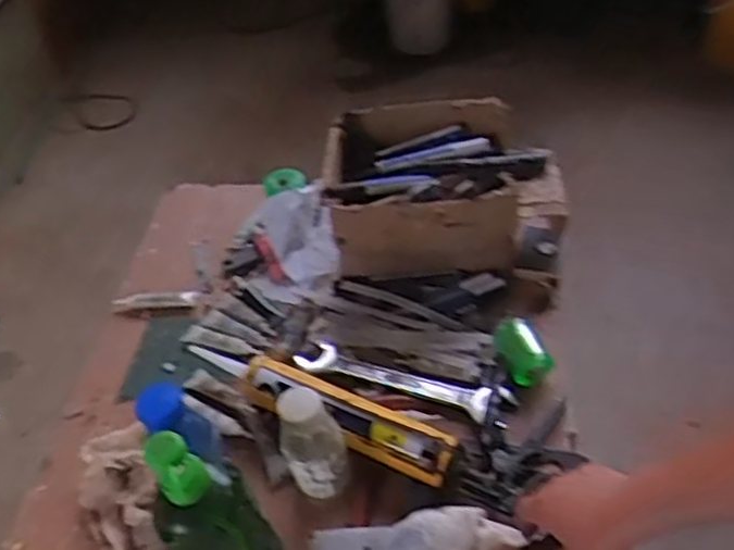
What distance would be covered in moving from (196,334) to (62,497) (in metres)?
0.244

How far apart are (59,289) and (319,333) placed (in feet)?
4.701

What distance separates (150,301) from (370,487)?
41.7 centimetres

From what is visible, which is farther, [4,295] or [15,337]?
[4,295]

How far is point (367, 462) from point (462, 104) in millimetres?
526

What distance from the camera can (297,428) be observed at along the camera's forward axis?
0.692m

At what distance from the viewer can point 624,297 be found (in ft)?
6.380

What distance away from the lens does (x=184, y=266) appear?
3.434 feet

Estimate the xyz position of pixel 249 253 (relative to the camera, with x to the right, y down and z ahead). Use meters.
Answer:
(-0.165, -0.030, 1.045)

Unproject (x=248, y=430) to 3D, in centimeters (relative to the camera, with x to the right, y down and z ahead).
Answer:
(-13.3, 17.6, 83.8)

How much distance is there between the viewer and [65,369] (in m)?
1.948

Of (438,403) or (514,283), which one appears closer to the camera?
(438,403)

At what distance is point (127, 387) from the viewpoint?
35.95 inches

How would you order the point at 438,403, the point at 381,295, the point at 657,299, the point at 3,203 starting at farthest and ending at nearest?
the point at 3,203
the point at 657,299
the point at 381,295
the point at 438,403

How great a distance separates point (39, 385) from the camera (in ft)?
6.330

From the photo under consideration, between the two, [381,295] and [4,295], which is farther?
[4,295]

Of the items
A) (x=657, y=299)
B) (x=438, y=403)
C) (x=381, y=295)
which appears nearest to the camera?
(x=438, y=403)

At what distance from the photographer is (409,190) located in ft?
3.074

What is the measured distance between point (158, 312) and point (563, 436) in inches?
21.42

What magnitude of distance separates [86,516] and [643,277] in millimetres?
1620

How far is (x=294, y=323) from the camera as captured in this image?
946mm

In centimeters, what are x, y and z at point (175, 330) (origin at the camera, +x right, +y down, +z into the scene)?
(-24.6, 7.2, 96.2)

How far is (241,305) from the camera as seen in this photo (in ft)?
3.149
